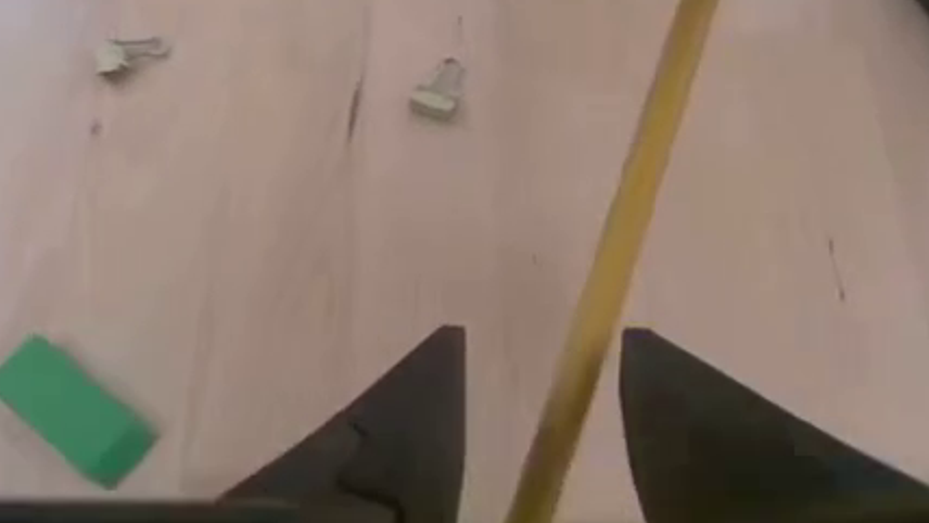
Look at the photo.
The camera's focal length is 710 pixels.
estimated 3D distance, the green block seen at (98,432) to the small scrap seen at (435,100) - 5.8 inches.
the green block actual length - 2.0 inches.
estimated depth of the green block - 8.0 inches.
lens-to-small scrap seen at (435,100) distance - 9.7 inches.
